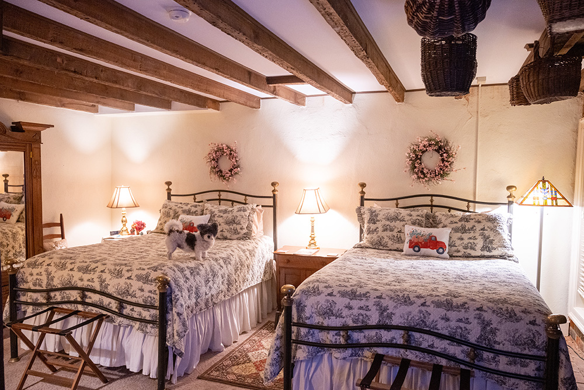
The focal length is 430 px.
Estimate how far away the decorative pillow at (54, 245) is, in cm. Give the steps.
Edge pixels: (43, 246), (67, 244)
True span ≈ 27.9 cm
Span in pixels = √((67 − 43)² + (246 − 244)²) = 24 px
Depth = focal length × true span / span in pixels = 430 × 27.9 / 24 = 499.9 cm
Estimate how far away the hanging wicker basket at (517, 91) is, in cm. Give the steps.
Edge pixels: (516, 74), (528, 105)
True span ≈ 22.7 cm
Span in pixels = √((528 − 516)² + (105 − 74)²) = 33 px
Depth = focal length × true span / span in pixels = 430 × 22.7 / 33 = 295.8 cm
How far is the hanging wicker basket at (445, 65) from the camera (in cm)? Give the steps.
Edge pixels: (450, 36), (450, 96)
True span ≈ 32.0 cm
Span in pixels = 96 − 36 = 60 px
Depth = focal length × true span / span in pixels = 430 × 32.0 / 60 = 229.3 cm
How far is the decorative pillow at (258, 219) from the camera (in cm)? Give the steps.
Edge pixels: (258, 205), (257, 236)
True span ≈ 35.3 cm
Span in pixels = √((258 − 257)² + (236 − 205)²) = 31 px
Depth = focal length × true span / span in pixels = 430 × 35.3 / 31 = 489.6 cm
